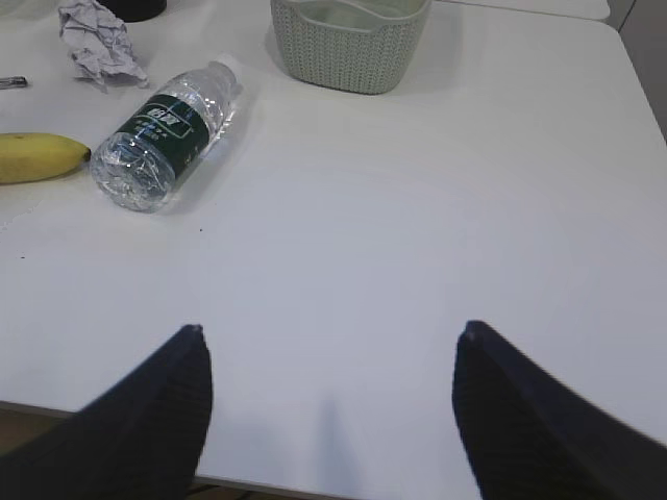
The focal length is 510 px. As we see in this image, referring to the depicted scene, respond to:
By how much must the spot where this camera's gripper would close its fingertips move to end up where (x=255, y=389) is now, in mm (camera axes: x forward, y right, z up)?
(213, -51, -78)

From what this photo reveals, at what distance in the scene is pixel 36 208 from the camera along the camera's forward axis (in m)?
0.413

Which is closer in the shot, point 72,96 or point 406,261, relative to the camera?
point 406,261

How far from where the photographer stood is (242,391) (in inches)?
13.11

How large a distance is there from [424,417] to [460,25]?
0.484 m

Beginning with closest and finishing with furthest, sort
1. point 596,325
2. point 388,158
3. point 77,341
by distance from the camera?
point 77,341 < point 596,325 < point 388,158

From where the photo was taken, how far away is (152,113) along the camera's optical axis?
407mm

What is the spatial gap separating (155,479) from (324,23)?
0.444 meters

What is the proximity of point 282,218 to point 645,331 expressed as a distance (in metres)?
0.286

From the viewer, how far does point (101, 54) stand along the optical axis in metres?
0.496

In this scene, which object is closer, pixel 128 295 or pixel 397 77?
pixel 128 295

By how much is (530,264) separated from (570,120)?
0.653 feet

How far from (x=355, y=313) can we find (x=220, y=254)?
0.377 ft

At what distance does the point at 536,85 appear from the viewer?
21.98 inches

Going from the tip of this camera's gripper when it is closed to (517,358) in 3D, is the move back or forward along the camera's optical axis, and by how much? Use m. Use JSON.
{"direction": "back", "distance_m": 0.024}

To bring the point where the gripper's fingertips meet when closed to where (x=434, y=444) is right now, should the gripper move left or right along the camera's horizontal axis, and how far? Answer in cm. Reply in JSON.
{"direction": "right", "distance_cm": 6.3}

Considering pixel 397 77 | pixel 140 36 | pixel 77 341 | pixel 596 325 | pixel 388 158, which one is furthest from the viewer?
pixel 140 36

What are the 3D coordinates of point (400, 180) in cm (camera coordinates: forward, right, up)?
(45.8, 5.9, 4.4)

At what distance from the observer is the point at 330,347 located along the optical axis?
355 mm

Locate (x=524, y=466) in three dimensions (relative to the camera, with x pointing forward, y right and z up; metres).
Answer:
(0.082, 0.030, -0.038)

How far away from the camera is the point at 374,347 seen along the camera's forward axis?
357 millimetres

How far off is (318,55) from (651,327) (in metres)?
0.367

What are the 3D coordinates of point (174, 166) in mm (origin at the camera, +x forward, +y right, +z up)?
(404, -127, 50)

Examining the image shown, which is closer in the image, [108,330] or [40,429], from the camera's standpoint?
[40,429]

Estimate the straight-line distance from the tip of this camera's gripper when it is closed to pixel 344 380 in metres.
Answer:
0.233

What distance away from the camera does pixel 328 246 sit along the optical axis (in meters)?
0.408

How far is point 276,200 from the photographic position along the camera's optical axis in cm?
43.4
